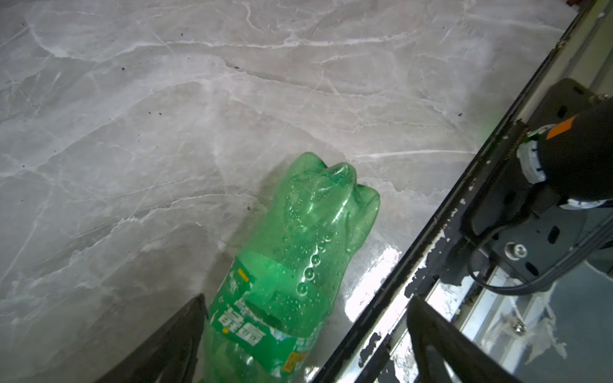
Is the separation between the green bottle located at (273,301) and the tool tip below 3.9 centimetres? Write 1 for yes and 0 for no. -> 1
